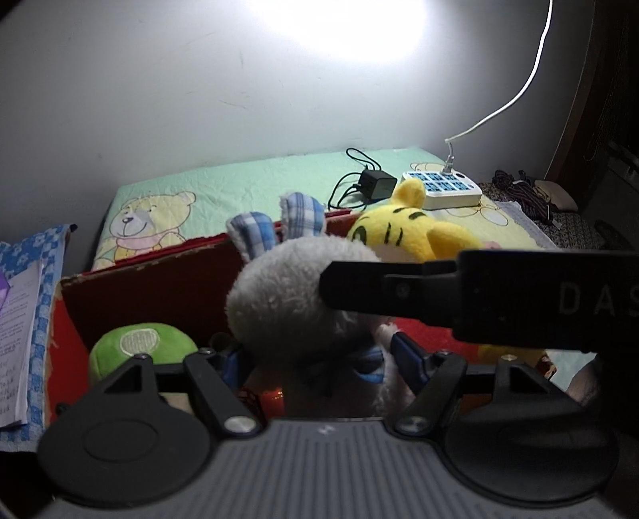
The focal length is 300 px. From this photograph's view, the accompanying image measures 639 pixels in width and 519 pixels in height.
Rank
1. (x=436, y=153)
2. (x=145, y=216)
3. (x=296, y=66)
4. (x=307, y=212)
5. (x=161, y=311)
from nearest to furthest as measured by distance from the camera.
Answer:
(x=307, y=212) → (x=161, y=311) → (x=145, y=216) → (x=296, y=66) → (x=436, y=153)

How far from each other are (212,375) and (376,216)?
158 mm

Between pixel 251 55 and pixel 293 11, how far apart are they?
0.392ft

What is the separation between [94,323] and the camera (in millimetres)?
167

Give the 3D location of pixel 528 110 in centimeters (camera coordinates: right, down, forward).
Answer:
(74.6, -57.7, 81.5)

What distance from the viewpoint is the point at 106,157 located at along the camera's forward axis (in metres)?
0.426

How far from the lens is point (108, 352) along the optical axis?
11.4cm

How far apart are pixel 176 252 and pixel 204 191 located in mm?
335

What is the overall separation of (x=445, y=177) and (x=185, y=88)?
53.6cm

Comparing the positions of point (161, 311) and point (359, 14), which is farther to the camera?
point (359, 14)

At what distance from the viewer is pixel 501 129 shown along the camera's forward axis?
832 millimetres

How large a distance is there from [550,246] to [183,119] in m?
0.984

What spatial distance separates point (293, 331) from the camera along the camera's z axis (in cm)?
11.3

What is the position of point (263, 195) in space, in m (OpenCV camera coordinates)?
(-0.111, -0.117, 0.486)

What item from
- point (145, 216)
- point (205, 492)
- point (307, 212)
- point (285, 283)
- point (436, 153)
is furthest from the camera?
point (436, 153)

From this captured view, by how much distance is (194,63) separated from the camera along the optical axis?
0.397 m

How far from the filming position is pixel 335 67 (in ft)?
1.689

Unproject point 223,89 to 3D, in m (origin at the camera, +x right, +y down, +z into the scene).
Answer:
(-0.198, -0.326, 0.458)

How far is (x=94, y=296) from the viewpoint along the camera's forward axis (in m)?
0.158

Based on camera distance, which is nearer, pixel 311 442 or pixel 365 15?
pixel 311 442

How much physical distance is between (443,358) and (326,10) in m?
0.614

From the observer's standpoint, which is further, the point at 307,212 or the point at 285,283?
the point at 307,212

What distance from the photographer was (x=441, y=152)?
799mm
